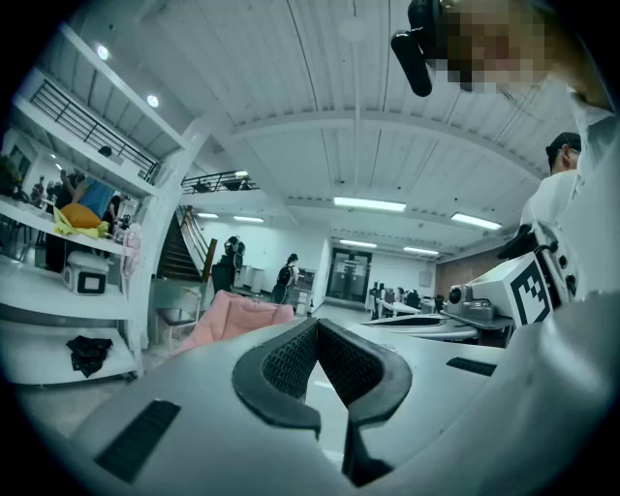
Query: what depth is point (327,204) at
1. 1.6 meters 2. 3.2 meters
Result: 2.
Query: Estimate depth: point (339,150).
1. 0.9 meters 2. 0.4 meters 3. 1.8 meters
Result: 3.
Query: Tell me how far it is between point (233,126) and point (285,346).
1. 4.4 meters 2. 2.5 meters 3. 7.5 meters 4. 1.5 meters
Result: 2.
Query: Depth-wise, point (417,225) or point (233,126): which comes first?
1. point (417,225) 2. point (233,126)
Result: 2.
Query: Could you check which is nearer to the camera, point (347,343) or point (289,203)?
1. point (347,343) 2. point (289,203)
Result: 1.
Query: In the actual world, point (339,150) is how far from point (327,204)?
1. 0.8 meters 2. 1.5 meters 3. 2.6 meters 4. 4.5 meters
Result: 2.
